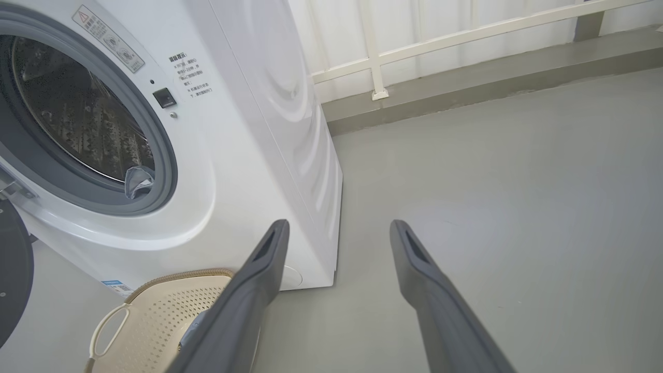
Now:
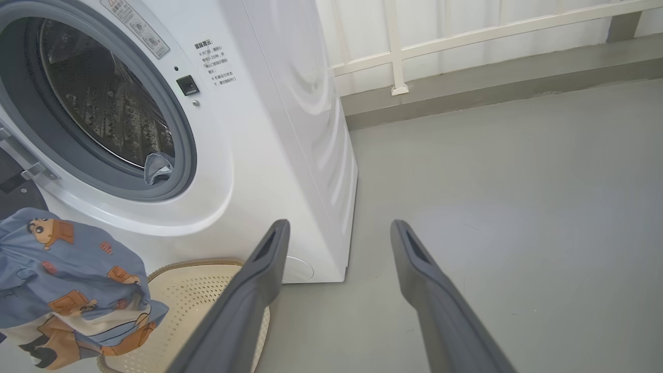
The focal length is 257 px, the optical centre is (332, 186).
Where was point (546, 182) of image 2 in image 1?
[523, 177]
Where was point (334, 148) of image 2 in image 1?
[317, 154]
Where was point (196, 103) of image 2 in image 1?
[173, 115]
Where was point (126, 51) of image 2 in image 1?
[100, 66]
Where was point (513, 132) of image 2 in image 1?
[489, 131]
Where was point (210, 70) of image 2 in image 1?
[186, 82]
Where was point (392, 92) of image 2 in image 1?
[373, 97]
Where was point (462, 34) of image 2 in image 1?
[437, 39]
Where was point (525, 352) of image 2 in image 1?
[510, 343]
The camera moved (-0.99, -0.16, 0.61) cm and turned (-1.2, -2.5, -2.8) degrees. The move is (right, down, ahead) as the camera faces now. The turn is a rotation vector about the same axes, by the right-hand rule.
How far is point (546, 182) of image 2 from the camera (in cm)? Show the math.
Same point in image 1: (523, 177)
Lens distortion: small
With the camera's turn undone = (523, 177) rotated by (1.2, 2.5, 2.8) degrees = (541, 181)
Parallax in x = 541 - 546 = -5 px, too small to triangulate
Estimated depth ≈ 58.8 cm
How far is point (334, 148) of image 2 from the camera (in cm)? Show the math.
Same point in image 1: (317, 154)
Lens distortion: small
With the camera's turn undone = (317, 154) rotated by (1.2, 2.5, 2.8) degrees = (330, 148)
Parallax in x = 330 - 334 = -4 px, too small to triangulate
Estimated depth ≈ 55.9 cm
